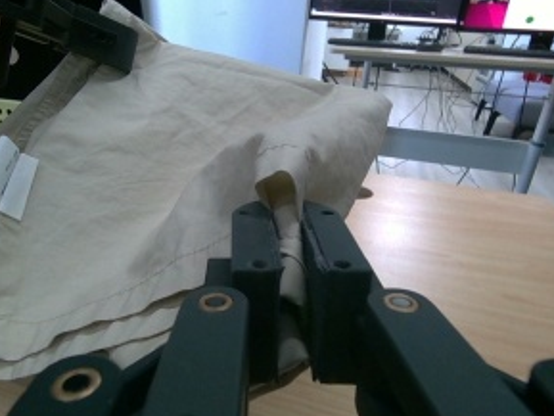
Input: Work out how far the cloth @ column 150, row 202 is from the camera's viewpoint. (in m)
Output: 0.190 m
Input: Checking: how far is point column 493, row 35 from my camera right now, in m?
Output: 1.795 m
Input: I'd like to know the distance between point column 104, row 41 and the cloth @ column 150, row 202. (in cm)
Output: 9.8 cm
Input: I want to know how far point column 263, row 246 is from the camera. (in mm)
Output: 84 mm
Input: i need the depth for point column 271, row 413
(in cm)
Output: 22.6 cm
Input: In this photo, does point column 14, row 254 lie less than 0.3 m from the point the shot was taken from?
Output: Yes
